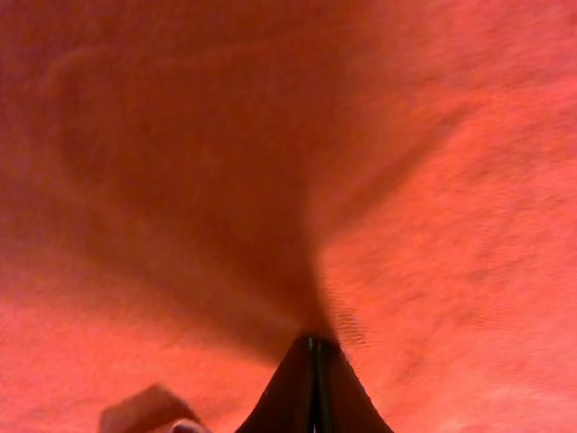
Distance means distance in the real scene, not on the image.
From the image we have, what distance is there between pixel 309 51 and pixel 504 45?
0.113 feet

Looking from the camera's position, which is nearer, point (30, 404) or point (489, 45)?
point (489, 45)

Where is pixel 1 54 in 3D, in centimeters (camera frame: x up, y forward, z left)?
(3.2, 7.9, 5.6)

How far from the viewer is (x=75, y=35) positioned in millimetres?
76

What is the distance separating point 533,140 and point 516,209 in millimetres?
15

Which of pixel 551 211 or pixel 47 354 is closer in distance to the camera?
pixel 551 211

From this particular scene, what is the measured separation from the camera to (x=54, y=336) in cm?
10.9

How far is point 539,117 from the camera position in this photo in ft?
0.231

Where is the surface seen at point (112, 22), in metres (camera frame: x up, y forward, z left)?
(0.036, 0.074, 0.032)

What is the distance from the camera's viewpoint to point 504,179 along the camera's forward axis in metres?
0.076

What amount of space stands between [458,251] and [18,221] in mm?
102

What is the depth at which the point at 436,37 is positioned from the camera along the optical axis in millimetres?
67

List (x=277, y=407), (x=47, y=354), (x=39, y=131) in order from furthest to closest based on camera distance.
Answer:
(x=47, y=354)
(x=39, y=131)
(x=277, y=407)

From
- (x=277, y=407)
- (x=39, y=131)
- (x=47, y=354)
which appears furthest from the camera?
(x=47, y=354)

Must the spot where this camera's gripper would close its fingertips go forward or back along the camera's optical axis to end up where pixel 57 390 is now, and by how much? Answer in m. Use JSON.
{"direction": "forward", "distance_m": 0.023}

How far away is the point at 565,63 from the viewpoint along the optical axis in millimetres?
66

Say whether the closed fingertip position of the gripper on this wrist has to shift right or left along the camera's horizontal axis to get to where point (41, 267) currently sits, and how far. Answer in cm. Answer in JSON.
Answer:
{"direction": "left", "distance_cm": 6.7}

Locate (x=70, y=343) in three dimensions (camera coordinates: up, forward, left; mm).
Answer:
(-35, 110, 59)

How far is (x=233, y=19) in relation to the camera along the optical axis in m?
0.071

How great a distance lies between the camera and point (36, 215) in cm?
9.4

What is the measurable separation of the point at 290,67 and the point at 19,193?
0.225 ft

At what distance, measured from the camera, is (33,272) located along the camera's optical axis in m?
0.102

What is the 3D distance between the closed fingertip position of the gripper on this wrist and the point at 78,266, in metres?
0.062

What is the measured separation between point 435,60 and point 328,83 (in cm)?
2.0

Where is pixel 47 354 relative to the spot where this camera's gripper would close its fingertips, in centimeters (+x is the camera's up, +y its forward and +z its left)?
(-0.4, 1.8, 7.3)
